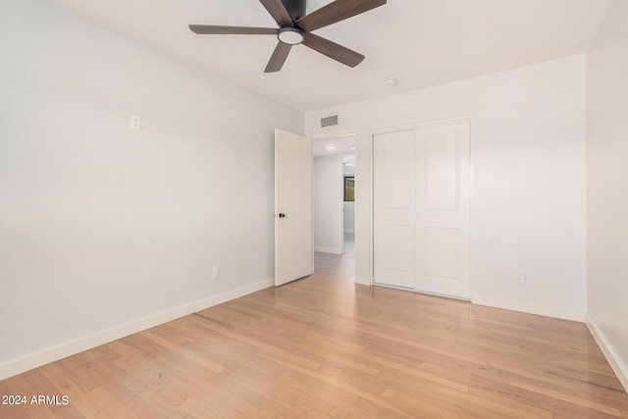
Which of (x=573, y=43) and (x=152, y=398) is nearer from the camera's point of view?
(x=152, y=398)

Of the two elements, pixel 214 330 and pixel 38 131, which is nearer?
pixel 38 131

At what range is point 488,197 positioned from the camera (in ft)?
10.5

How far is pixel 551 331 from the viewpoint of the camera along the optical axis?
8.42ft

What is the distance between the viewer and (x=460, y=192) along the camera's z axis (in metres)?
3.38

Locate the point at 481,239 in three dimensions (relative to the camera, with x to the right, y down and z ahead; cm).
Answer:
(186, 34, 323)

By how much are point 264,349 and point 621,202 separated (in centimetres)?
268

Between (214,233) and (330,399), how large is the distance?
212 centimetres

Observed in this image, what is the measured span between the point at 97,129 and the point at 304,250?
2.89 metres

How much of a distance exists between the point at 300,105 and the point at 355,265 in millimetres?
2446

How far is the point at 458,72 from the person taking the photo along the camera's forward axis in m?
3.10

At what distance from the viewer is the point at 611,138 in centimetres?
208

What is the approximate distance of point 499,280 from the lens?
3143 millimetres

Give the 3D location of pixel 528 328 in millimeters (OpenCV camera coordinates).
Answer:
(1948, 1079, 2633)

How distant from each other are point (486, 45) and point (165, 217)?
131 inches

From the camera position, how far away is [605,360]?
2074mm

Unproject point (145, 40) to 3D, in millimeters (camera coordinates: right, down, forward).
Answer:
(-1482, -1487, 2553)

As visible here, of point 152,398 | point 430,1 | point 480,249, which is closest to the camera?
point 152,398

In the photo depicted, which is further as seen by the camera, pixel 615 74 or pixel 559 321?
pixel 559 321

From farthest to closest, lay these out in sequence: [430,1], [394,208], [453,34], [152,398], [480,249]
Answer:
[394,208] → [480,249] → [453,34] → [430,1] → [152,398]

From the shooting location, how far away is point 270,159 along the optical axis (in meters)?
3.95

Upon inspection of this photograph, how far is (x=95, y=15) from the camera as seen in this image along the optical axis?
2201mm

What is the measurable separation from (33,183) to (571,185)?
14.7ft
